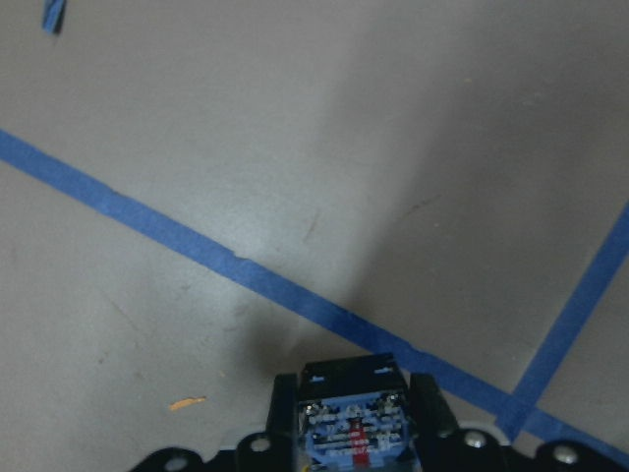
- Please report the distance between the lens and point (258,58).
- Its depth is about 0.157m.
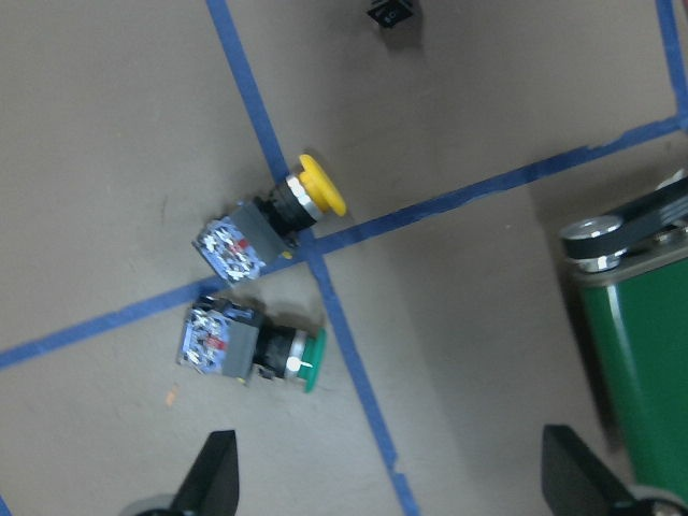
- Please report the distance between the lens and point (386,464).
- Its depth is about 0.329m.
